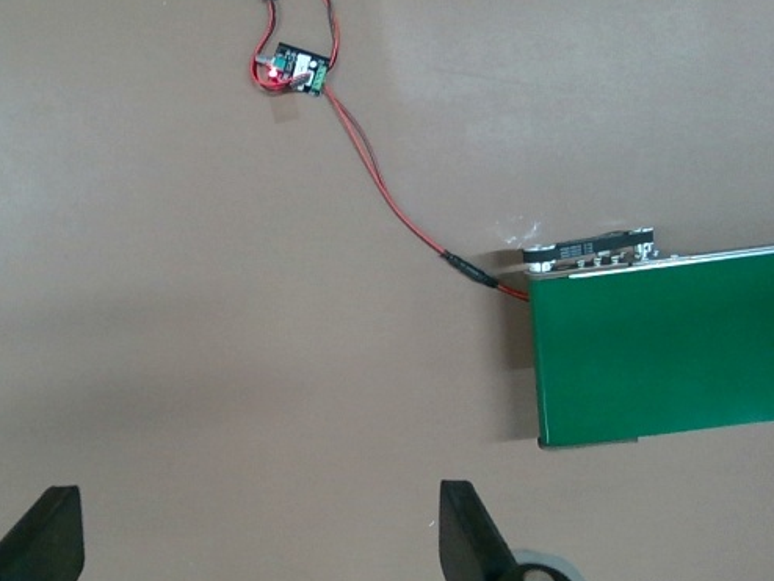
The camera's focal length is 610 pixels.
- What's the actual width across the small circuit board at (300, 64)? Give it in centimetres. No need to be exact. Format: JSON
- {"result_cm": 5}
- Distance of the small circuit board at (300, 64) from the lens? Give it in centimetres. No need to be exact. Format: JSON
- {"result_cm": 54}
